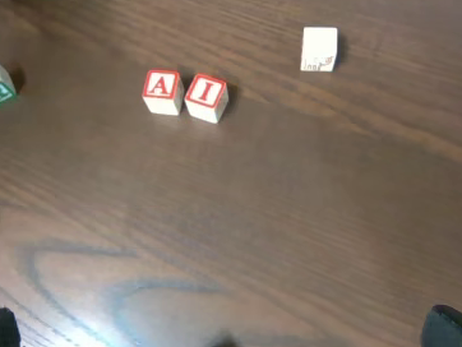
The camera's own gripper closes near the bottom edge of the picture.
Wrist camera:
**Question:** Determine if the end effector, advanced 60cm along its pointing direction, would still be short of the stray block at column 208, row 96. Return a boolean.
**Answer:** false

